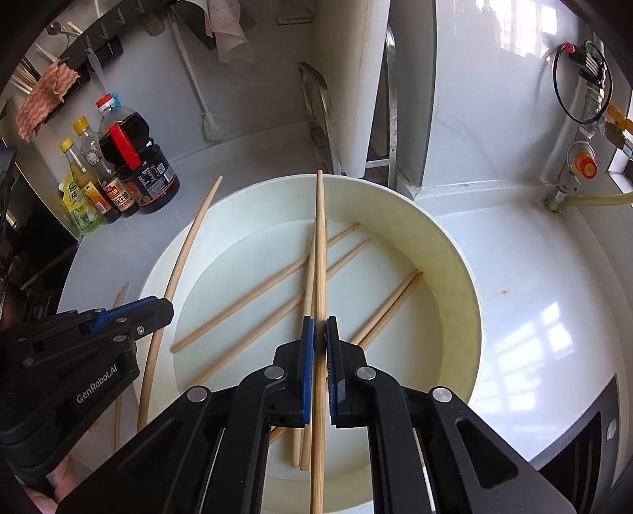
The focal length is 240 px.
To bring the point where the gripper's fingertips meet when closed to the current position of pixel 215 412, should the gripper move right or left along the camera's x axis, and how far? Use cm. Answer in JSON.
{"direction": "left", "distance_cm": 3.4}

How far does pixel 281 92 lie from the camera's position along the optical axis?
1.150ft

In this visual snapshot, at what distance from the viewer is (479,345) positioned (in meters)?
0.126

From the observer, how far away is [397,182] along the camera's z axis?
0.288 metres

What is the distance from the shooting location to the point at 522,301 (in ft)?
0.678

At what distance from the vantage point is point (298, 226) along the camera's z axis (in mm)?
272

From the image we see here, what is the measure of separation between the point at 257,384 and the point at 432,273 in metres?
0.182

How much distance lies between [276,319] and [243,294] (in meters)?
0.047

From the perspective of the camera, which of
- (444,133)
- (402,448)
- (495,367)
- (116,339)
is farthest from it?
(444,133)

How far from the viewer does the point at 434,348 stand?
0.181 meters

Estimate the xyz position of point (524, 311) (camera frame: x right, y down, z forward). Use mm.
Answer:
(236, 48, 200)

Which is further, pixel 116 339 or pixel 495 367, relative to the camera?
pixel 495 367

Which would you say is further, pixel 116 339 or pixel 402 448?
pixel 116 339

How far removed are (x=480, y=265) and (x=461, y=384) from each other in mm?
167

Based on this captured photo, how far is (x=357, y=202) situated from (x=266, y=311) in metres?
0.138

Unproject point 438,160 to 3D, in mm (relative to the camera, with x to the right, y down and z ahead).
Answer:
(135, -122, 229)

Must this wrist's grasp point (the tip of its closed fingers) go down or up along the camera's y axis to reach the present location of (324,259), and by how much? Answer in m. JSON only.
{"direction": "up", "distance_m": 0.042}

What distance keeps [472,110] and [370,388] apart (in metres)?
0.270

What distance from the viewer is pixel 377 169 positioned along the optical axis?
28.5 cm

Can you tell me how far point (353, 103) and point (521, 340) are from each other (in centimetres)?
29.0

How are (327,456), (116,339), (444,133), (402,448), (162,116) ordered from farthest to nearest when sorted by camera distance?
(162,116), (444,133), (327,456), (116,339), (402,448)

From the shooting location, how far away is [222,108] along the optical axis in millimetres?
352

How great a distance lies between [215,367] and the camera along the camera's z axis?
19.7cm

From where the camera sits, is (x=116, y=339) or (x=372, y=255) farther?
(x=372, y=255)

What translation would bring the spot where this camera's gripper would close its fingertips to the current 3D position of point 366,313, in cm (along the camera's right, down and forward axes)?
(4.1, 0.2, 7.9)

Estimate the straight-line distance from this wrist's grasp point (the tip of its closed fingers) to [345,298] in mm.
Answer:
93

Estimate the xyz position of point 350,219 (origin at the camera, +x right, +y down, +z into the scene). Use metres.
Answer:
(0.035, -0.054, 0.256)
